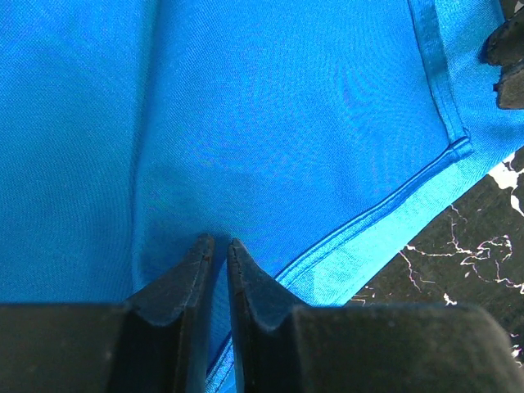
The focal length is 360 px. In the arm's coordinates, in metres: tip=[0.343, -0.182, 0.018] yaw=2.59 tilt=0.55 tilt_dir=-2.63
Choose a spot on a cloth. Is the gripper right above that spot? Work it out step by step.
Cloth: pixel (109, 127)
Going straight down, the gripper lands at: (218, 241)
Error right in the image ≈ -0.039 m
Error up in the image ≈ 0.050 m
Image right, in the arm's axes = (cos(yaw), sin(yaw)) = (cos(2.59), sin(2.59)) = (-0.852, 0.524)
Image up, in the arm's axes = (-sin(yaw), cos(yaw)) = (-0.524, -0.852)
Move = error right × image right + error up × image up = -0.039 × (-0.852, 0.524) + 0.050 × (-0.524, -0.852) = (0.007, -0.063) m
Target = tip + move = (0.343, -0.182) + (0.007, -0.063) = (0.350, -0.245) m
Length of the move = √(0.007² + (-0.063)²) = 0.063 m
Lined up (within 0.02 m)? 0.063 ≥ 0.02, so no
